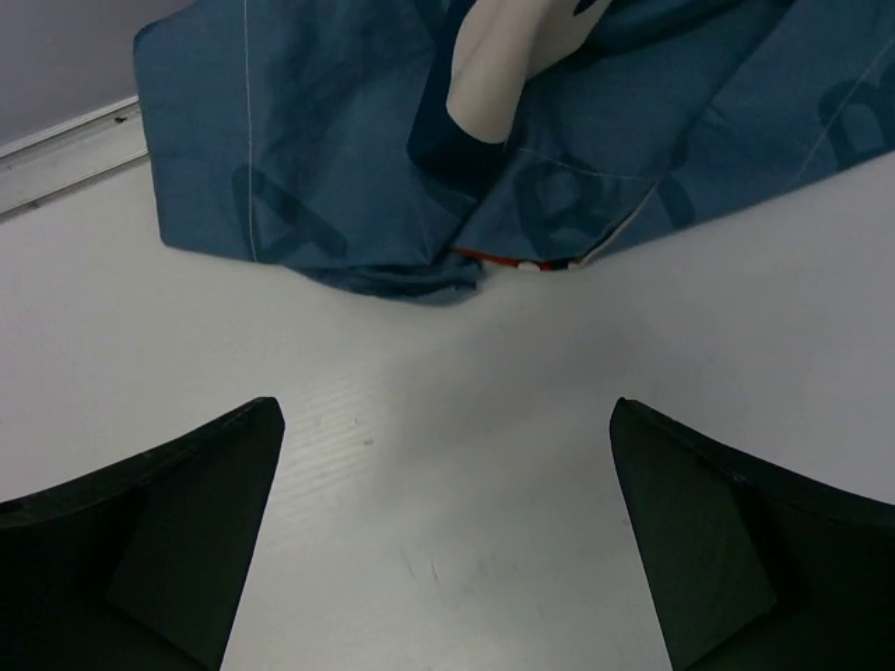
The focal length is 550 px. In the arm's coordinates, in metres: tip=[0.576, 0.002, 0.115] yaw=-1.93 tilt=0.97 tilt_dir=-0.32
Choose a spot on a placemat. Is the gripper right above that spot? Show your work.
Placemat: at (418, 125)
Where the gripper would land: (458, 404)
Error right in the image ~ -0.013 m
Error up in the image ~ 0.107 m
Image right, in the arm's axes = (cos(yaw), sin(yaw)) = (cos(-1.93), sin(-1.93)) = (-0.352, -0.936)
Image up, in the arm's axes = (-sin(yaw), cos(yaw)) = (0.936, -0.352)
Move = error right * image right + error up * image up = -0.013 * (-0.352, -0.936) + 0.107 * (0.936, -0.352) = (0.105, -0.025) m
Goal = tip + move = (0.576, 0.002) + (0.105, -0.025) = (0.681, -0.023) m
Length of the move = sqrt(0.105**2 + (-0.025)**2) = 0.108 m
Lined up (within 0.02 m)? 0.108 >= 0.02, so no
